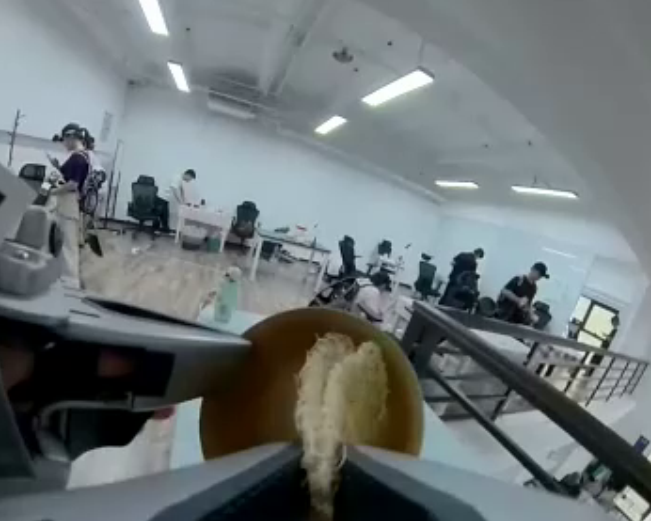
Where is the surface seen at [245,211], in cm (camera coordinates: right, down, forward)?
(-165.7, -104.2, 587.3)

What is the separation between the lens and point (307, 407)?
104 millimetres

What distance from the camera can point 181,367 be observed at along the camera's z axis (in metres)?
0.105

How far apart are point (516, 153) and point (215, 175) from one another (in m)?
5.721

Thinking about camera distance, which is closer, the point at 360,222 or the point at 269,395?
the point at 269,395

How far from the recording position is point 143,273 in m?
3.248

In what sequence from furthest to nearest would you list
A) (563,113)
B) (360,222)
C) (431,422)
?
(360,222) → (563,113) → (431,422)

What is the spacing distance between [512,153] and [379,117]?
2538 millimetres

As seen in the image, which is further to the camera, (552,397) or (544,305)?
(544,305)

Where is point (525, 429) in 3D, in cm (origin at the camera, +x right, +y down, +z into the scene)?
(194.2, 155.2, 206.7)

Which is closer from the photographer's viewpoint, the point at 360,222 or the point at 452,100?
the point at 452,100

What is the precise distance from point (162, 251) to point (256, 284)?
1.755 m

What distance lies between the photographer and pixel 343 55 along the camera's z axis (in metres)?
2.524

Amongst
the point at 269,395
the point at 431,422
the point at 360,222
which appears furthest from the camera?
the point at 360,222

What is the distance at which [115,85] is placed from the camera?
4.293m

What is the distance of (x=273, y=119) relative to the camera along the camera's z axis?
5543 millimetres

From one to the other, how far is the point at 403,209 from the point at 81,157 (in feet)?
19.519

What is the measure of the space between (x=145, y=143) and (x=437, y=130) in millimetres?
5618

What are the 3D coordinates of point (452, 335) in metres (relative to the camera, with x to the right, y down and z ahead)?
(0.509, 0.290, 1.046)

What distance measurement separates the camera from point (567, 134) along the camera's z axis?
128.4cm

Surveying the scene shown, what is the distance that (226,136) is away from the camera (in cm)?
551.8

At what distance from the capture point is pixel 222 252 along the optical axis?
17.923 ft

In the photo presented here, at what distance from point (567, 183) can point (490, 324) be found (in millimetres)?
5014
